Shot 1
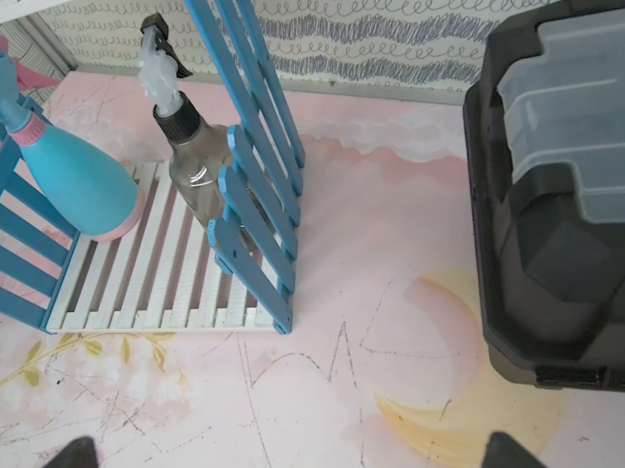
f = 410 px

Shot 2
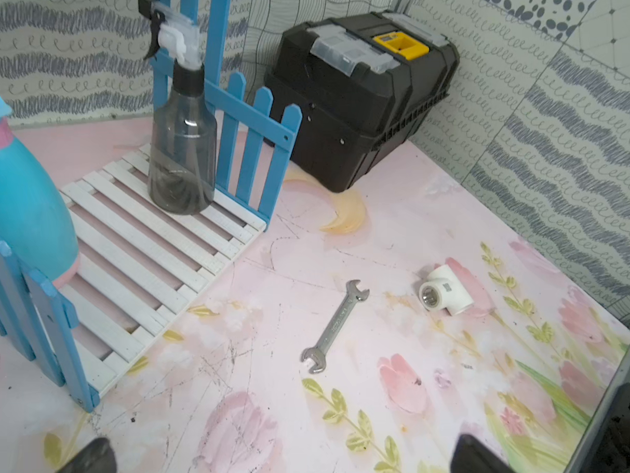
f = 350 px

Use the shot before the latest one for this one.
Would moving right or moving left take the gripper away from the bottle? right
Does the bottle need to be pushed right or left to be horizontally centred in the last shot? right
